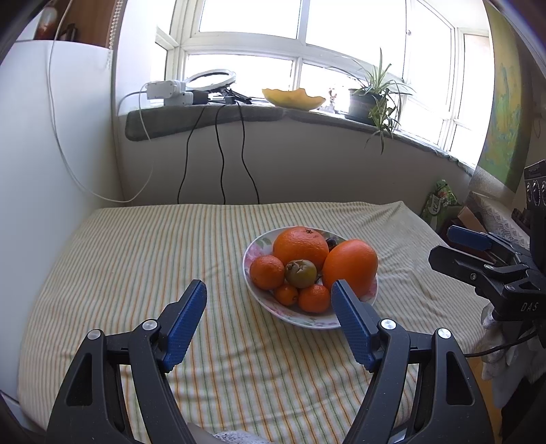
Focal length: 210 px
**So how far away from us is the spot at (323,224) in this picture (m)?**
Around 0.402m

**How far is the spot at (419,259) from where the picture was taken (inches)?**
Around 13.1in

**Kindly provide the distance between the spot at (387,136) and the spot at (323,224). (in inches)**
Around 17.2in

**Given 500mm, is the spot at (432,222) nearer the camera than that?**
No

